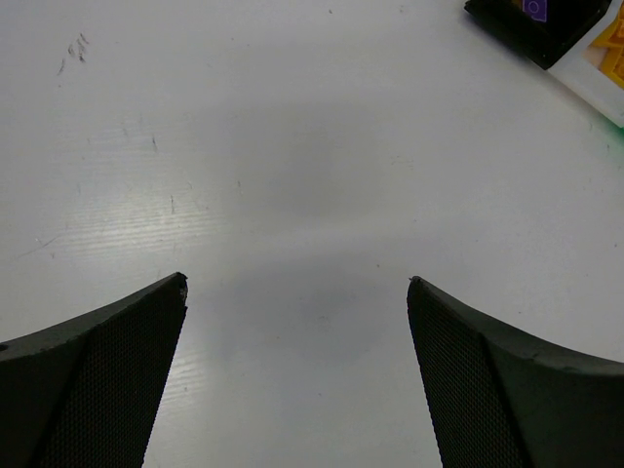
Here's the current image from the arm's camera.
What distance lies between the black bin at 531,23 and the tips of the gripper? Answer: 42.3 cm
